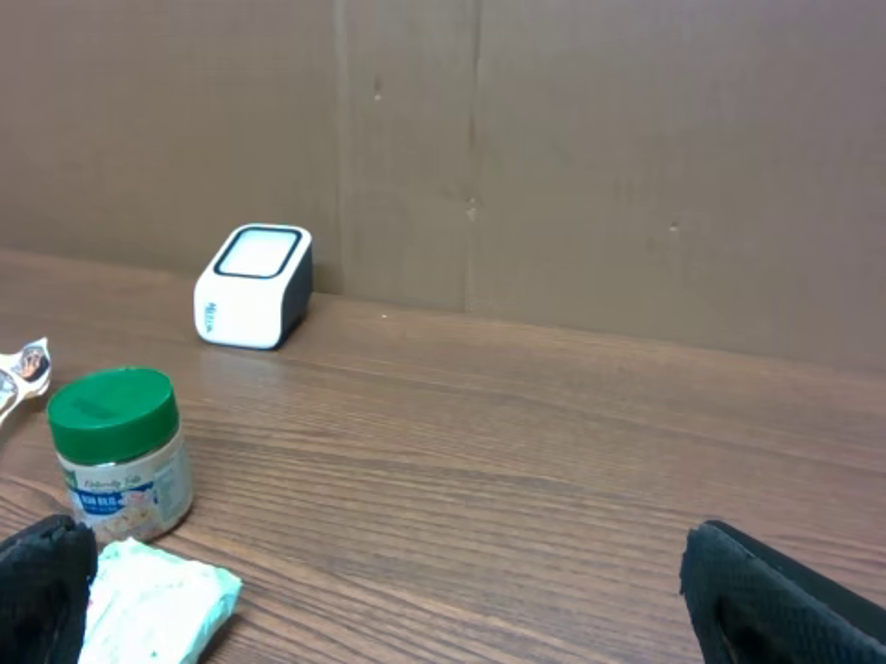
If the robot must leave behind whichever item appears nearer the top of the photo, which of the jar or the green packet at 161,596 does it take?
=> the green packet
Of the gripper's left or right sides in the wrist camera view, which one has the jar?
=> left
